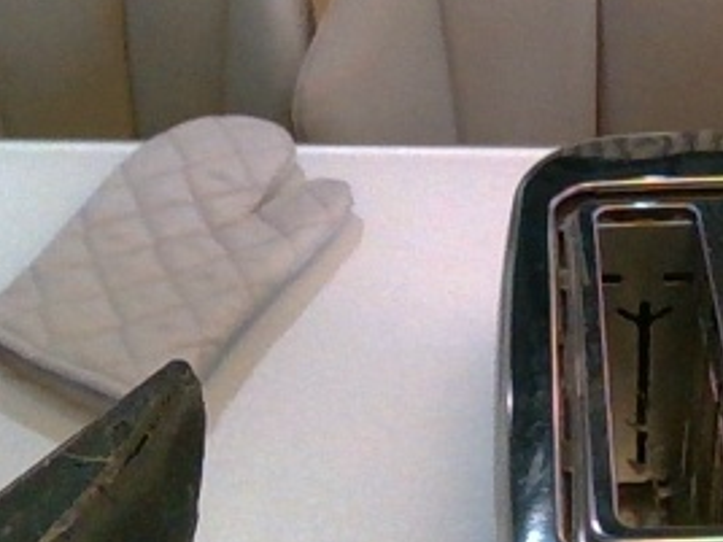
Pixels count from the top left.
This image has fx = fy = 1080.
> I want to know how far point column 214, row 516 is from the camera. (in inches)
about 21.6 inches
> I want to know how far point column 249, row 335 is from the camera. (in inches)
about 25.4 inches
> I want to know how far point column 362, row 343 is from the camera. (in inches)
about 24.7 inches
